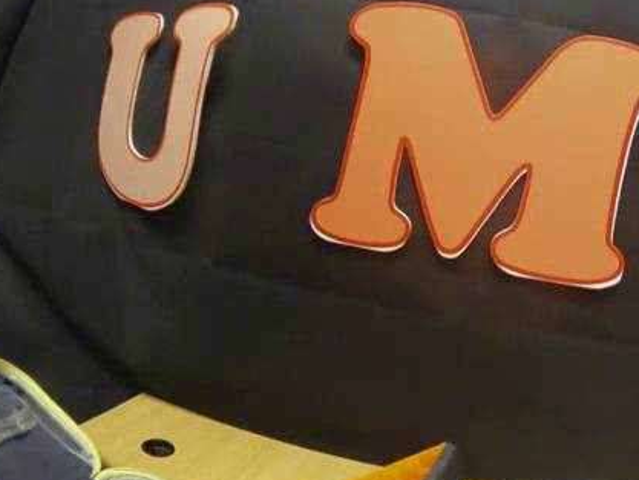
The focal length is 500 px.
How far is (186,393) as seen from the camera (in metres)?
0.759

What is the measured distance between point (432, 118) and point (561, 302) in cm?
28.2

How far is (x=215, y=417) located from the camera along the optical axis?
75.9 cm

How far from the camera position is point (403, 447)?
0.640 meters

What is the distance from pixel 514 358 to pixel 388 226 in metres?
0.234

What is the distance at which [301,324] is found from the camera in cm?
63.8

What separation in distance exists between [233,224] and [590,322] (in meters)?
0.469

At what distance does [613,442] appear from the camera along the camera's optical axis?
52.0 centimetres

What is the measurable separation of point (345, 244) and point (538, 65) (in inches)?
12.70

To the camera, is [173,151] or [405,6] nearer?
[405,6]

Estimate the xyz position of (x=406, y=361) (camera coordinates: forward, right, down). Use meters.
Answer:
(0.594, 0.102, 0.171)

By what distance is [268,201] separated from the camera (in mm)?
618

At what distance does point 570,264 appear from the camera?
48.8 centimetres

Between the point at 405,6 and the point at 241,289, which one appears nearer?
the point at 405,6

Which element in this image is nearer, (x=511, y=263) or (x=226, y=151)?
(x=511, y=263)

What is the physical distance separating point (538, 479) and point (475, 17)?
2.313 feet

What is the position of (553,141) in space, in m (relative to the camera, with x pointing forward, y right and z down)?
(0.473, 0.247, -0.123)

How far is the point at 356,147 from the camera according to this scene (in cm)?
56.0

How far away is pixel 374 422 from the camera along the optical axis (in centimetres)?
64.2

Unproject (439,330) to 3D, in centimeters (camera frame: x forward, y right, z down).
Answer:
(56.7, 13.9, 12.3)

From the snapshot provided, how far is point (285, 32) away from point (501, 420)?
62.8 cm
